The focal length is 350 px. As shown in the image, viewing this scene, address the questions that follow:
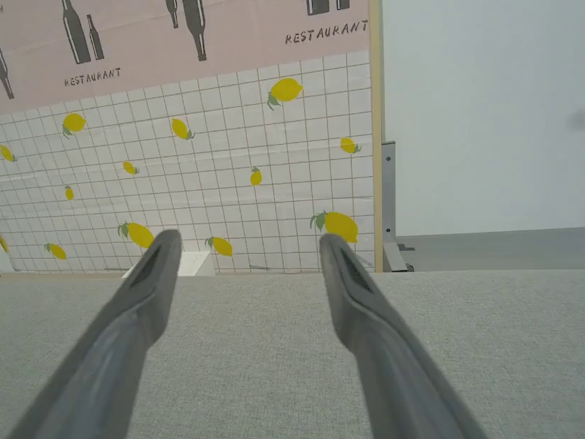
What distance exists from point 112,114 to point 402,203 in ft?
2.74

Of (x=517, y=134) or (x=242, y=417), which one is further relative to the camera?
(x=517, y=134)

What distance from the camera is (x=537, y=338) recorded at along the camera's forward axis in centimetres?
32.3

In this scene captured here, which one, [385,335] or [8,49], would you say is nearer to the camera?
[385,335]

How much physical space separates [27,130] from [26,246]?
0.42 metres

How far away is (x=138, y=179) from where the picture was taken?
36.43 inches

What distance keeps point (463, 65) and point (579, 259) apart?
62.1 centimetres

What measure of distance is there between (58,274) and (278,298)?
105.6 cm

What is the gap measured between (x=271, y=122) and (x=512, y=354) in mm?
659

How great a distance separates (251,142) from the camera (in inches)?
33.57

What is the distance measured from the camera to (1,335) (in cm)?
36.5

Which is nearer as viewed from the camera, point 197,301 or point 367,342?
point 367,342

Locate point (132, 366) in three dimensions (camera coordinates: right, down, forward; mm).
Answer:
(-34, 31, 71)

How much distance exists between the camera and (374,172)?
2.792 ft

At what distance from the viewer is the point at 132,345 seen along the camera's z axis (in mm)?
73

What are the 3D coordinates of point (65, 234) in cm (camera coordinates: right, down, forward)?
(-72.2, 5.1, 103.4)

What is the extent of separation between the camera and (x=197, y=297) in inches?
16.20

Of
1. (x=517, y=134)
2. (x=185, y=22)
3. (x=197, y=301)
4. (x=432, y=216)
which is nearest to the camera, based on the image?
(x=197, y=301)

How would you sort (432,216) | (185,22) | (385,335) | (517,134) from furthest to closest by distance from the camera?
1. (432,216)
2. (517,134)
3. (185,22)
4. (385,335)

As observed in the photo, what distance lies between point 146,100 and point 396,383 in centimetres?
91.8

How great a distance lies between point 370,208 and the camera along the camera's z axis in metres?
0.89

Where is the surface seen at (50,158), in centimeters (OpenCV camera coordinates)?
(-70.0, -17.7, 92.6)

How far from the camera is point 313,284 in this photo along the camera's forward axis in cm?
42.6
